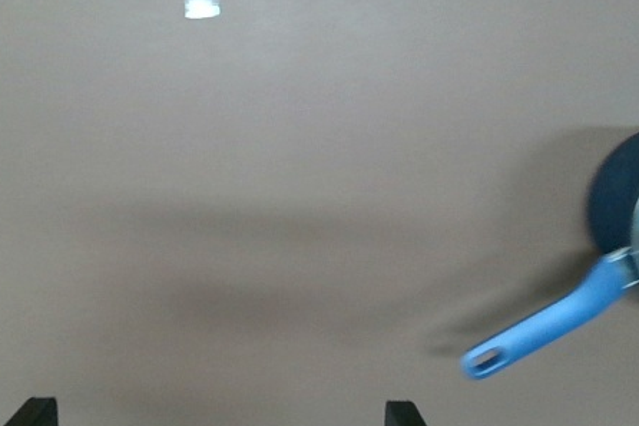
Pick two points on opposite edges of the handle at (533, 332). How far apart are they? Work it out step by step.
Real size ≈ 16.8 cm
Opposite edges: (471, 376), (631, 264)
Apparent size = √((631 − 471)² + (376 − 264)²) = 195 px
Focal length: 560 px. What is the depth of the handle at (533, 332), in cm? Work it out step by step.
Depth = focal length × real size / apparent size = 560 × 16.8 / 195 = 48.2 cm
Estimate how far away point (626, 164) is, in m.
0.501
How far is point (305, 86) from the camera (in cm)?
53.1
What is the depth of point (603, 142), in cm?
53.4
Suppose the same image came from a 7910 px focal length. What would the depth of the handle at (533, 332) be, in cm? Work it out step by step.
Depth = focal length × real size / apparent size = 7910 × 16.8 / 195 = 681.5 cm
